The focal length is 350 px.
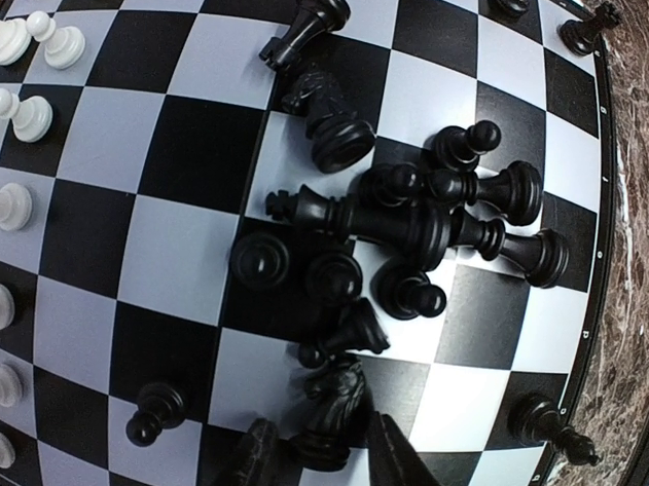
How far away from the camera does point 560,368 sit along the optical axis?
4.21 inches

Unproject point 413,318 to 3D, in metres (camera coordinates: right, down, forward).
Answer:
(0.025, 0.021, 0.095)

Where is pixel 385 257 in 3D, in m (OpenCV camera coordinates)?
(0.017, 0.004, 0.098)

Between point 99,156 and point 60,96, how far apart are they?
0.031 m

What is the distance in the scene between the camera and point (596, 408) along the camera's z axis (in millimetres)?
129

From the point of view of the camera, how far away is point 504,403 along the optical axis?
104 mm

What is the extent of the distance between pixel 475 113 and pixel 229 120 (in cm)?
7.8

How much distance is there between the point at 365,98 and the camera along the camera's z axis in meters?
0.100

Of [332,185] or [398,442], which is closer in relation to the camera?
[398,442]

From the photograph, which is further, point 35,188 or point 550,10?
point 550,10

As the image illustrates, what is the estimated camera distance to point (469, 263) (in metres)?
0.102

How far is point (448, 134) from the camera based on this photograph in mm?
95

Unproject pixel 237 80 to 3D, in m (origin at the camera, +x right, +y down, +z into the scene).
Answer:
(-0.026, -0.048, 0.095)

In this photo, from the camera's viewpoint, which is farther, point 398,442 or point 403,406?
point 403,406

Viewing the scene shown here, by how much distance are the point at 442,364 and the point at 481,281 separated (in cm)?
2.8

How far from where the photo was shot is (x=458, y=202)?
9.6 centimetres

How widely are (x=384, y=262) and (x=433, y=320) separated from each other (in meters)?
0.024

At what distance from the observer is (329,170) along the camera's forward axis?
91 mm

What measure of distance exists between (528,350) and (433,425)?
42 millimetres

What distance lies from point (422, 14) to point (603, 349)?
168 millimetres

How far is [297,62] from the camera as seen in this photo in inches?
3.79
